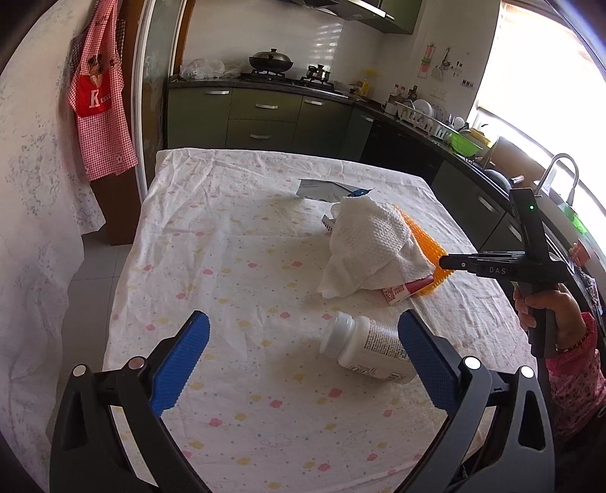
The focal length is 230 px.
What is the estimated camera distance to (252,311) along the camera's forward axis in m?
0.207

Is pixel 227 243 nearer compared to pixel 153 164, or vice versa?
pixel 227 243

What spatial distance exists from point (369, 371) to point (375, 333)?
3.3cm

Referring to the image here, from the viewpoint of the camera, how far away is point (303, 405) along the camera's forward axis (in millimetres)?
155

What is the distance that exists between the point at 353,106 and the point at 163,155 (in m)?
1.518

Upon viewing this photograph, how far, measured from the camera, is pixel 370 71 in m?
1.644

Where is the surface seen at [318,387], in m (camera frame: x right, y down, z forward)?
(0.015, 0.113, 0.168)

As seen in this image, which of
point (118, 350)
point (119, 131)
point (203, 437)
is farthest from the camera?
point (119, 131)

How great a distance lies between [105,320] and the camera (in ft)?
2.331

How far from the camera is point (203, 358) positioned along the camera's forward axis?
0.163m

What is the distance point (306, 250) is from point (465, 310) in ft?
0.810

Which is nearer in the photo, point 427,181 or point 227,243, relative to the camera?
point 227,243

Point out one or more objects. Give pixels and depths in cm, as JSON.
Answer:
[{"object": "white pill bottle", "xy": [369, 351], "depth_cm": 15.9}]

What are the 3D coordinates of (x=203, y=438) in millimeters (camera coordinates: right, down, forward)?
(-70, 136, 117)

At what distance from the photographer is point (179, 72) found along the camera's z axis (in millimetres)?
1083

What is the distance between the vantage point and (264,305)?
21.6 centimetres

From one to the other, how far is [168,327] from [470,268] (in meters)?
0.322

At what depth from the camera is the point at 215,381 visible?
0.153 meters
